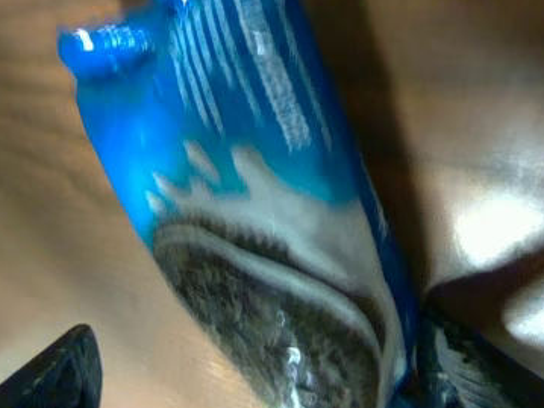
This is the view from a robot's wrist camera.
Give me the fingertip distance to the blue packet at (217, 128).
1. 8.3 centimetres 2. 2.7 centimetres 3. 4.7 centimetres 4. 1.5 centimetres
3
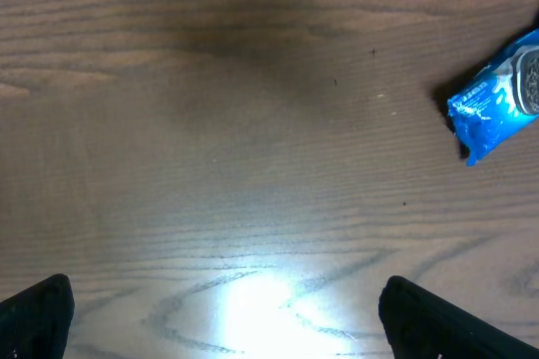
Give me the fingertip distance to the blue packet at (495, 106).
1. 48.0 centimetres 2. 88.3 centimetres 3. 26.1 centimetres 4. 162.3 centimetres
3
